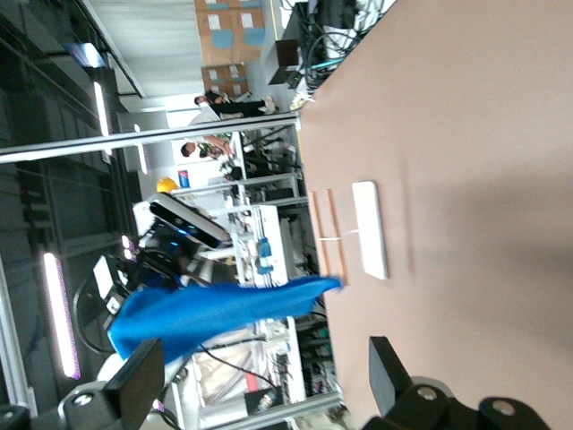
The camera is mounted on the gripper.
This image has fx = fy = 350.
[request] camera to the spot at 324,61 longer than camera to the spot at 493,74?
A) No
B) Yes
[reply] B)
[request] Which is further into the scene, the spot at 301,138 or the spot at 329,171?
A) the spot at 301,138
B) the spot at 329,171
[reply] A)
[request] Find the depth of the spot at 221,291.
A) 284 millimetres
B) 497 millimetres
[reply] A)
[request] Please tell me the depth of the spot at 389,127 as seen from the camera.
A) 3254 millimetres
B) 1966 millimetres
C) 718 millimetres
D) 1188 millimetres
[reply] C)
